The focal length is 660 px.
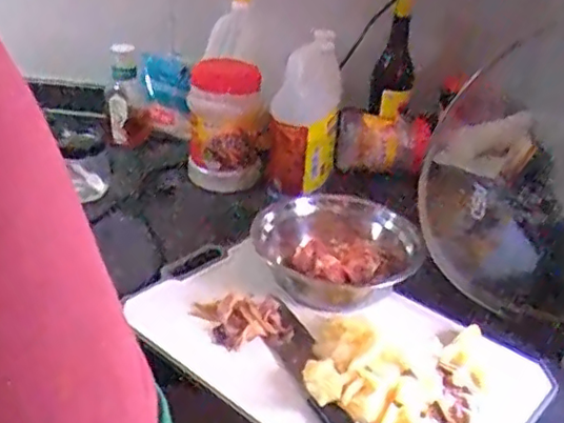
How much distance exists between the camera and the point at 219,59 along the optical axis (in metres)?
0.956

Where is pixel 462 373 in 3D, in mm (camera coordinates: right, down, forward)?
(170, 153, 625)

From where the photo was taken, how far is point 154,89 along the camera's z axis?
1052mm

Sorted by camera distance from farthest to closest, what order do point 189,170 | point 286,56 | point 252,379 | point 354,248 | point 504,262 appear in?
1. point 189,170
2. point 286,56
3. point 354,248
4. point 504,262
5. point 252,379

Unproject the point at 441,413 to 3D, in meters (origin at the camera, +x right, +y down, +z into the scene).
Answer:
(0.135, 0.171, 0.562)

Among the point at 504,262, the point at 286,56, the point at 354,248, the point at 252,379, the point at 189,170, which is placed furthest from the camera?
the point at 189,170

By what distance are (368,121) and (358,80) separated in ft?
0.247

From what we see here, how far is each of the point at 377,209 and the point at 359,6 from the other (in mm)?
329

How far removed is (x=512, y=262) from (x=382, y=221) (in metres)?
0.162

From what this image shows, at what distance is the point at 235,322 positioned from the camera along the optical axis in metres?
0.665

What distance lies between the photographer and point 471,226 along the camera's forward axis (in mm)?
688

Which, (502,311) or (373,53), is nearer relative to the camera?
(502,311)

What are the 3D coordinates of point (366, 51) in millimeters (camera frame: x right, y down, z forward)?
(121, -229, 942)

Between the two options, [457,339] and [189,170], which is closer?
[457,339]

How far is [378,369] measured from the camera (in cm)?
59.8

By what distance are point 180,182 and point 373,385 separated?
501 millimetres

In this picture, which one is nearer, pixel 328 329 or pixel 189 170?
pixel 328 329

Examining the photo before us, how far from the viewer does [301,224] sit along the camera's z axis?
0.767m

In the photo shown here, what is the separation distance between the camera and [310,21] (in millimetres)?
812

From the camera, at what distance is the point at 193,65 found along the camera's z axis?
3.266 ft

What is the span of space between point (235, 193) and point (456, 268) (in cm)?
32.7

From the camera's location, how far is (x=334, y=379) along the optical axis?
0.576m

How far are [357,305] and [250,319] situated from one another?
108mm
